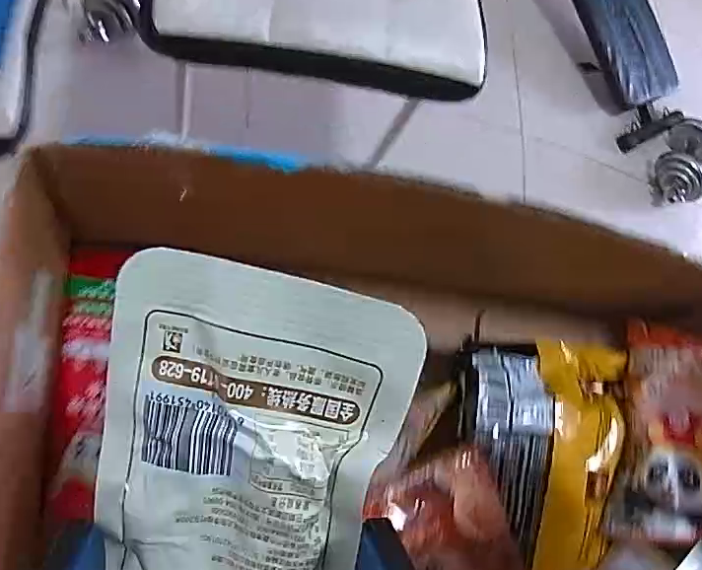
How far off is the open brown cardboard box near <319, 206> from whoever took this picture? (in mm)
The depth is 199 mm.

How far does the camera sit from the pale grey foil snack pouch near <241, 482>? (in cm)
10.8 cm.

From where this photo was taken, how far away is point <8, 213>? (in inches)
The camera is 5.8 in from point <8, 213>.

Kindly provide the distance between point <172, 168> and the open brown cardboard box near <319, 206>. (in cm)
I get 5.1 cm.

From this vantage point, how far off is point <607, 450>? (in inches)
Looks like 10.4 in.

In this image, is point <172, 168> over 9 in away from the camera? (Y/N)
N

